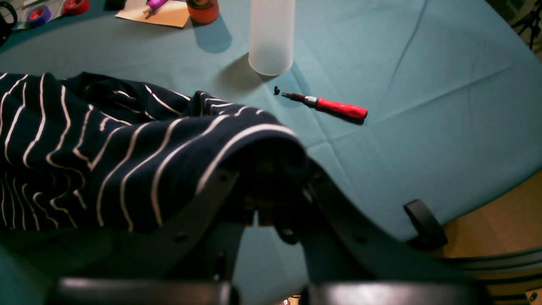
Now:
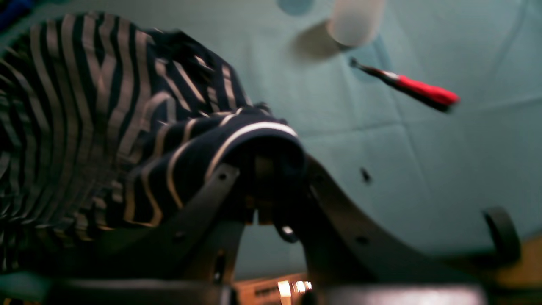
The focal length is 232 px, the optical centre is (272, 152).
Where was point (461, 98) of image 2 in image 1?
[370, 112]
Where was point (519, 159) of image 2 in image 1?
[423, 155]
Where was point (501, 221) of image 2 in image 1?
[419, 212]
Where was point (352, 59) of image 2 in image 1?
[275, 88]
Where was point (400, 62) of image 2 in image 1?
[317, 87]
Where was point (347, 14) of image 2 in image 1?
[263, 49]
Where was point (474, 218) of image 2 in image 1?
[399, 214]
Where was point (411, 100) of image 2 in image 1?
[331, 118]
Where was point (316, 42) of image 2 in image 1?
[240, 75]
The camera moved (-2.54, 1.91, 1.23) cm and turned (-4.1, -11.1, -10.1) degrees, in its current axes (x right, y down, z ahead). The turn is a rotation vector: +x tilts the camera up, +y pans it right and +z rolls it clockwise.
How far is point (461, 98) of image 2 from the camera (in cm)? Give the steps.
Match in image 1: (370, 112)
Lens distortion: small
With the camera's turn undone = (370, 112) rotated by (4.1, 11.1, 10.1) degrees = (438, 114)
Parallax in x = 438 − 461 = -23 px
Pixels from centre = 438 − 272 = 166 px
Depth = (focal length × move right − pixels from centre × move ahead) ÷ parallax = (232 × (-2.54) − 166 × 1.23) ÷ (-23) = (-589.28 − 204.18) ÷ (-23) = -793.46 ÷ (-23) = 34.5 cm
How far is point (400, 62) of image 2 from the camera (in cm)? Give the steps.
Match in image 1: (317, 87)
Lens distortion: small
With the camera's turn undone = (317, 87) rotated by (4.1, 11.1, 10.1) degrees = (381, 78)
Parallax in x = 381 − 400 = -19 px
Pixels from centre = 381 − 272 = 109 px
Depth = (focal length × move right − pixels from centre × move ahead) ÷ parallax = (232 × (-2.54) − 109 × 1.23) ÷ (-19) = (-589.28 − 134.07) ÷ (-19) = -723.35 ÷ (-19) = 38.1 cm
